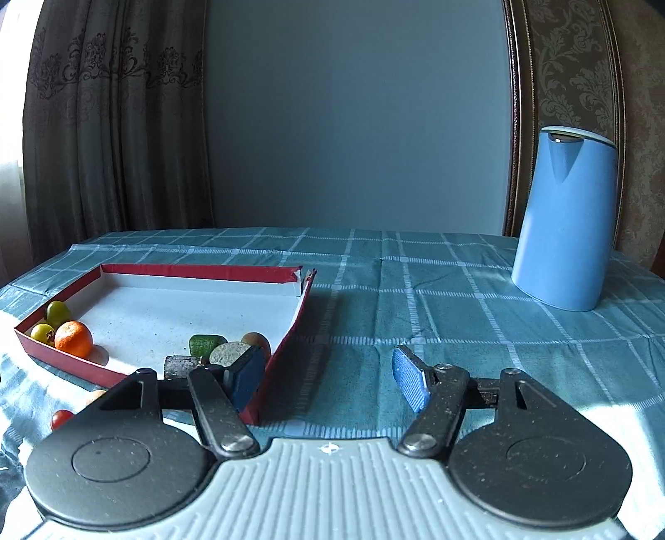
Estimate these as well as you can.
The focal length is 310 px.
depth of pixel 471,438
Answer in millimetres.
54mm.
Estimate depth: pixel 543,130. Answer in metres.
0.30m.
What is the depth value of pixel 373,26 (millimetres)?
821mm.
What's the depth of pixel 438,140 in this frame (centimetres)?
90cm.
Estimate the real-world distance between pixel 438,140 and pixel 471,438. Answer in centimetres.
103cm.
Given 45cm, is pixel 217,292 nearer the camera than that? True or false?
True.
